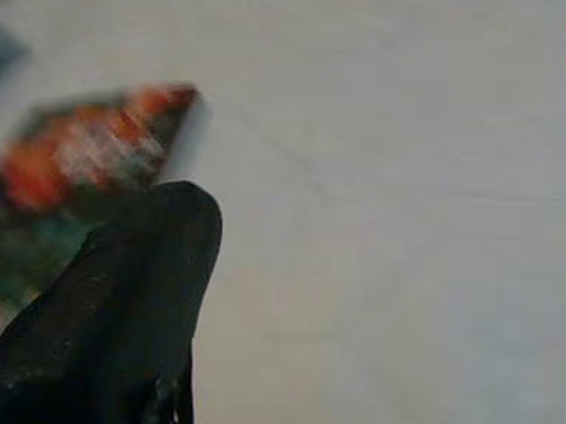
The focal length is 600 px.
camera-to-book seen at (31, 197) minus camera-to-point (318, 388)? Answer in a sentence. In this image, the book seen at (31, 197) is behind point (318, 388) by roughly 12.8 cm.
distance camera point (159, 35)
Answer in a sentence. From where the picture was taken, point (159, 35) is about 58.7 cm away.
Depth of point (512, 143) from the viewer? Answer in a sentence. In this image, the depth of point (512, 143) is roughly 37.1 cm.
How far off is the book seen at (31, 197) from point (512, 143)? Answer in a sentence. The book seen at (31, 197) lies at a distance from point (512, 143) of about 31.9 cm.
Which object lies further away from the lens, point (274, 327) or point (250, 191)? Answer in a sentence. Measured from the camera, the farther of point (274, 327) and point (250, 191) is point (250, 191).
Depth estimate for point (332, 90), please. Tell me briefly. In camera coordinates, point (332, 90) has a depth of 45.6 cm.
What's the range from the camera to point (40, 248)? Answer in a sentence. The distance from the camera to point (40, 248) comes out to 38.5 cm.
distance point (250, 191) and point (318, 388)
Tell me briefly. From point (250, 191) to point (318, 388) it is 14.6 cm.
